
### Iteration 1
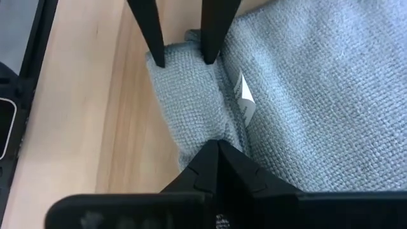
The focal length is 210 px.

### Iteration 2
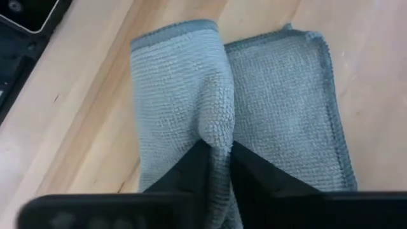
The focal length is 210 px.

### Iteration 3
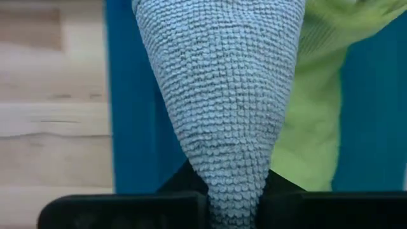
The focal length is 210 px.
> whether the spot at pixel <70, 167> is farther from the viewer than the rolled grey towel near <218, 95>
Yes
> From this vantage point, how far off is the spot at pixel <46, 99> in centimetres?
22.1 cm
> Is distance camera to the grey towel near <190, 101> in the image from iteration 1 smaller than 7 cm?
No
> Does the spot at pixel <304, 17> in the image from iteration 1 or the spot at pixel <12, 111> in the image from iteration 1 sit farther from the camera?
The spot at pixel <12, 111> in the image from iteration 1
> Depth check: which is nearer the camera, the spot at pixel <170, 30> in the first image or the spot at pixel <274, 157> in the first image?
The spot at pixel <274, 157> in the first image
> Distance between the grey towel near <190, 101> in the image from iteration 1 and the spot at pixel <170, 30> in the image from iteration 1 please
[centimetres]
6.0 cm
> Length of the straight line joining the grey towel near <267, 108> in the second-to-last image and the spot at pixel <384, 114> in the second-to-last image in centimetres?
5.9 cm
